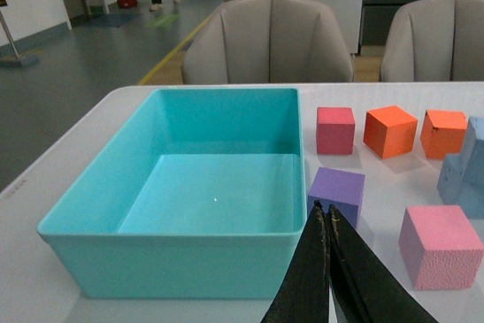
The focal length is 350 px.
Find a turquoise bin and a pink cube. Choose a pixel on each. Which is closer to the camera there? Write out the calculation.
Turquoise bin: at (188, 208), depth ≈ 48.0 cm
Pink cube: at (441, 245), depth ≈ 33.7 cm
Compare the depths: 33.7 < 48.0
Closer: pink cube
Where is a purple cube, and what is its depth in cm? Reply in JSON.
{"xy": [339, 188], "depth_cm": 41.3}
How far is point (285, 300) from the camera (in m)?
0.065
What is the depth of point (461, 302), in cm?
35.6
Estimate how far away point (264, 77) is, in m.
1.066
